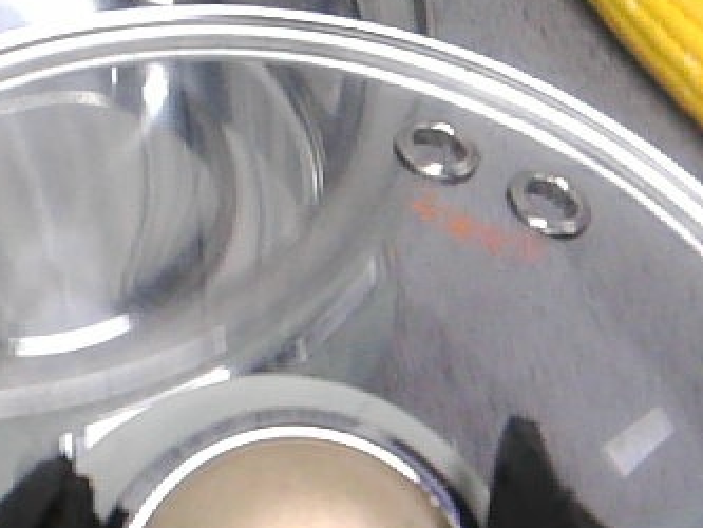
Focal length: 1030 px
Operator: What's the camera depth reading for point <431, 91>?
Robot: 0.198 m
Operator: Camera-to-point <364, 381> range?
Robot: 0.390 m
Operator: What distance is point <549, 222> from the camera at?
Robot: 0.234 m
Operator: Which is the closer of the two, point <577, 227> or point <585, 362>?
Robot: point <577, 227>
